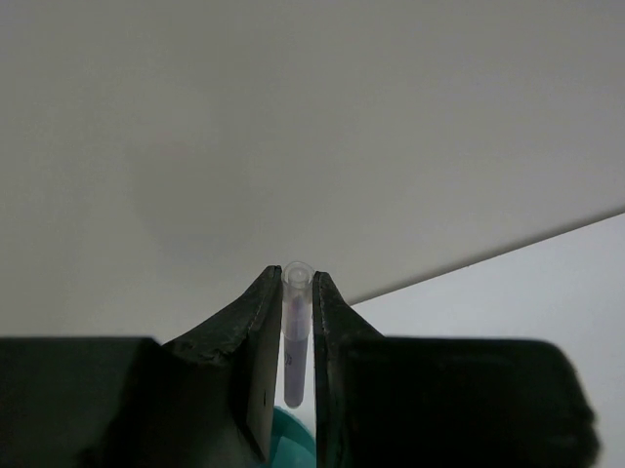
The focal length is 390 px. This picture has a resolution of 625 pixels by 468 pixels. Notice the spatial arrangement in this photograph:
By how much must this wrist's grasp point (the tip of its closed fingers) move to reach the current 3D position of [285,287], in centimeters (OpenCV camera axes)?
(-0.5, 0.3, 0.6)

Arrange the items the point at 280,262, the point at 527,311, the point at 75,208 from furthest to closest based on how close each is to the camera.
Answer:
the point at 527,311, the point at 280,262, the point at 75,208

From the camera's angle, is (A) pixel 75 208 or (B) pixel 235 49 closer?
(B) pixel 235 49

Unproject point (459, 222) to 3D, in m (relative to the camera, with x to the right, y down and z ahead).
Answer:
(0.151, -0.015, 0.394)

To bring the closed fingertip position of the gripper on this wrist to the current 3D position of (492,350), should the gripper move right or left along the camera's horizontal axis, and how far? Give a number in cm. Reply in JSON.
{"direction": "right", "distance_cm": 2.2}

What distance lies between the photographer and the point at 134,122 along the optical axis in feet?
0.773

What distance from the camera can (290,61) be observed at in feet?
0.781

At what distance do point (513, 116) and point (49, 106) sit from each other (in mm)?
336

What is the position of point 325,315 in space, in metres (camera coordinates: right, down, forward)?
(0.003, 0.020, 0.097)

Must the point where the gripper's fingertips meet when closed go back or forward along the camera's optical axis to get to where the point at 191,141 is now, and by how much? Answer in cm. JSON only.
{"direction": "forward", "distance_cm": 10.6}

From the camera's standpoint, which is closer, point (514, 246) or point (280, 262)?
point (280, 262)

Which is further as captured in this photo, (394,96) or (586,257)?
(586,257)

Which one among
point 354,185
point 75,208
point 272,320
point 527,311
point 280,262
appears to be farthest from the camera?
point 527,311

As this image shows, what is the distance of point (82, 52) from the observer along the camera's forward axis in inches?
8.00

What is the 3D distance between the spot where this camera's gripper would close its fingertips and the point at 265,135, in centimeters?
14.9

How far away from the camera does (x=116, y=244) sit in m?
0.293

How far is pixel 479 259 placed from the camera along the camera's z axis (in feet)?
1.486

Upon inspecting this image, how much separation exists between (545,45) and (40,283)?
427 millimetres

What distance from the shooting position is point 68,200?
258mm

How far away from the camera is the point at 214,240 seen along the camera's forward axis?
319 millimetres

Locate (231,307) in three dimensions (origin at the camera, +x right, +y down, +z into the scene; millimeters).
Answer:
(-22, 19, 104)

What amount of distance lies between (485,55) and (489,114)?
52 millimetres

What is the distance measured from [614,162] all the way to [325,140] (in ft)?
1.087

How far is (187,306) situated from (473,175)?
0.968ft

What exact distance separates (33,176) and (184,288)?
147 millimetres

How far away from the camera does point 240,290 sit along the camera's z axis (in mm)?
369

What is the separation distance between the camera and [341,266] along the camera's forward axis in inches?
15.26
